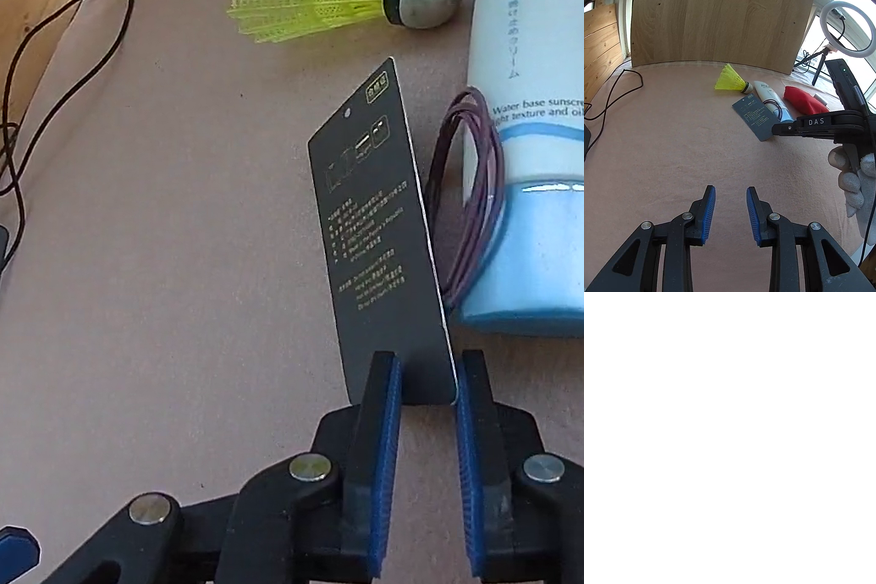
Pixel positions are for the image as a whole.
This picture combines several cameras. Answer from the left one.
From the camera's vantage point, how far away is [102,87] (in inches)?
12.75

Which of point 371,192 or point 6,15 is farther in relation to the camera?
point 6,15

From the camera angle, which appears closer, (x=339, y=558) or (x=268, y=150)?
(x=339, y=558)

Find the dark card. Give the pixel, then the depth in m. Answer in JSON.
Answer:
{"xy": [383, 230], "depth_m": 0.130}

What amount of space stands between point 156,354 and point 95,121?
0.18 meters

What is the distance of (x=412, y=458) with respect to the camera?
0.14 m

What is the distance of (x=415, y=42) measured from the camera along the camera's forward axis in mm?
165

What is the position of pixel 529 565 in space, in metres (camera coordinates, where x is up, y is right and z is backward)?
(-0.041, 0.031, -0.063)

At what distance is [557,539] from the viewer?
0.202 feet

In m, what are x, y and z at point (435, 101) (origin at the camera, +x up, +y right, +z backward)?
(0.061, 0.044, -0.154)

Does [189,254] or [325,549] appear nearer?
[325,549]

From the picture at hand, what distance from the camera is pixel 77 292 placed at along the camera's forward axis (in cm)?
27.0

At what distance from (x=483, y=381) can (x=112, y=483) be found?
7.20 inches

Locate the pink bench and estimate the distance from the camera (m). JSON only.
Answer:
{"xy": [170, 323], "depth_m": 0.211}

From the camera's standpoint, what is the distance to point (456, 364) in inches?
4.39

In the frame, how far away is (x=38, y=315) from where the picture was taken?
0.30m

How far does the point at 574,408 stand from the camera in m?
0.11

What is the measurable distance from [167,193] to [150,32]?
5.61 inches

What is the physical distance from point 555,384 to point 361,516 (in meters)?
0.07

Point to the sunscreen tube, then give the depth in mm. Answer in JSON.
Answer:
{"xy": [551, 87], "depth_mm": 102}
